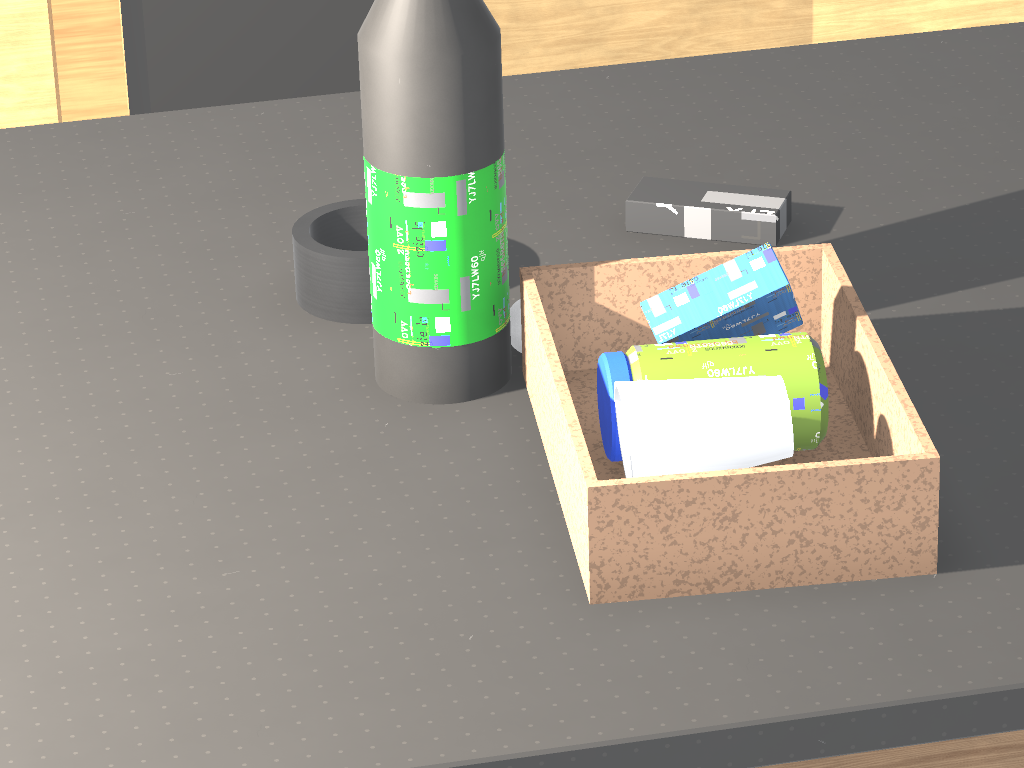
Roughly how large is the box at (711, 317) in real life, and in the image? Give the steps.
Actual span ≈ 8.6 cm
Edge pixels: (658, 342), (788, 282)
Span in the image = √((788 - 658)² + (342 - 282)²) = 143 px
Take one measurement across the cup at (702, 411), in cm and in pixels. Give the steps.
Actual span ≈ 5.3 cm
Edge pixels: (700, 379), (708, 470)
Span in the image = √((708 - 700)² + (470 - 379)²) = 91 px
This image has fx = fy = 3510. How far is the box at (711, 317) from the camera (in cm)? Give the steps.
Distance from the camera = focal length × actual span / span in the image = 3510 × 8.6 / 143 = 211.1 cm
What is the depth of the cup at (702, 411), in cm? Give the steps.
Distance from the camera = focal length × actual span / span in the image = 3510 × 5.3 / 91 = 204.4 cm
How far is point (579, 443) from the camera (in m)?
1.995
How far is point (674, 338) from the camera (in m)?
2.114
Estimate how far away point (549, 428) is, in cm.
211.6
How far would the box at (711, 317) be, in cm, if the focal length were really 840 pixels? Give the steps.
Distance from the camera = focal length × actual span / span in the image = 840 × 8.6 / 143 = 50.5 cm
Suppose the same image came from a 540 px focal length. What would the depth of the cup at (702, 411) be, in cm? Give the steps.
Distance from the camera = focal length × actual span / span in the image = 540 × 5.3 / 91 = 31.5 cm
